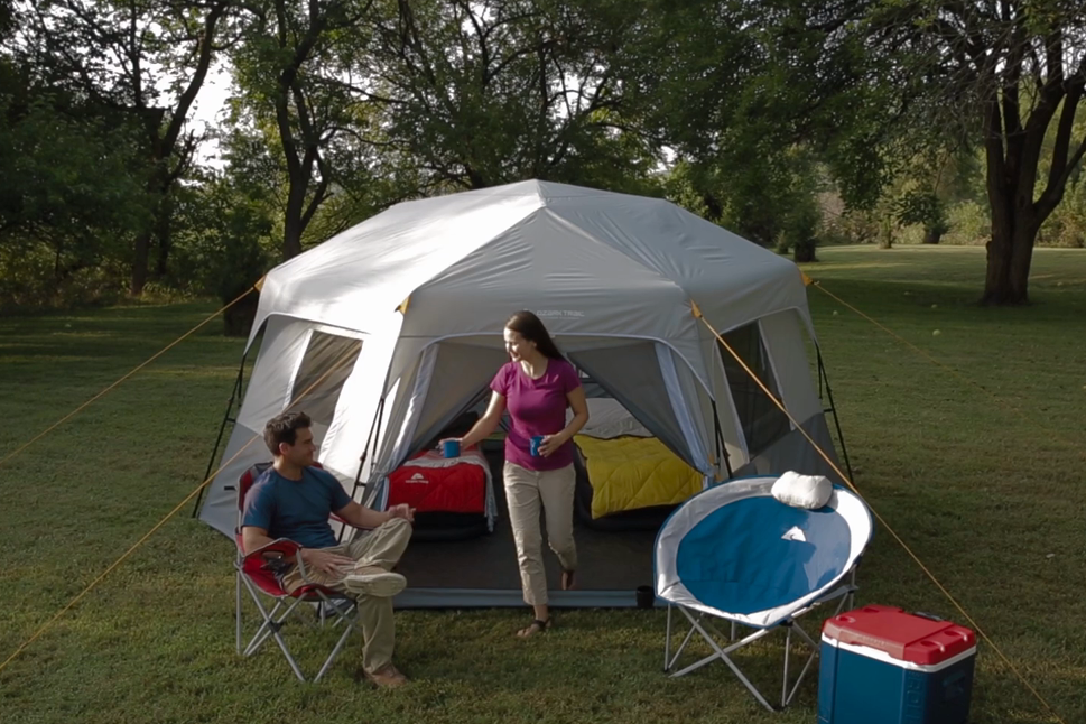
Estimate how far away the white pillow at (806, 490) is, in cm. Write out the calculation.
Edge pixels: (771, 485), (832, 495)
Actual span ≈ 23.9 cm
Apparent span = √((832 − 771)² + (495 − 485)²) = 62 px
Focal length ≈ 1130 px
Distance = focal length × actual span / apparent span = 1130 × 23.9 / 62 = 435.6 cm
